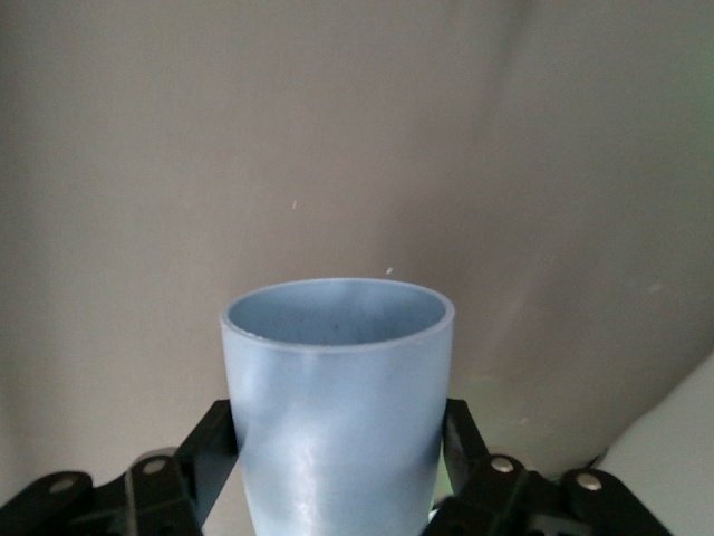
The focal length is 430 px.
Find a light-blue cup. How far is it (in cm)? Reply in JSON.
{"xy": [338, 362], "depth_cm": 10.9}
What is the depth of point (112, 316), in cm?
61.0
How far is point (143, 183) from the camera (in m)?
0.50
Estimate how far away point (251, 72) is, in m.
0.44
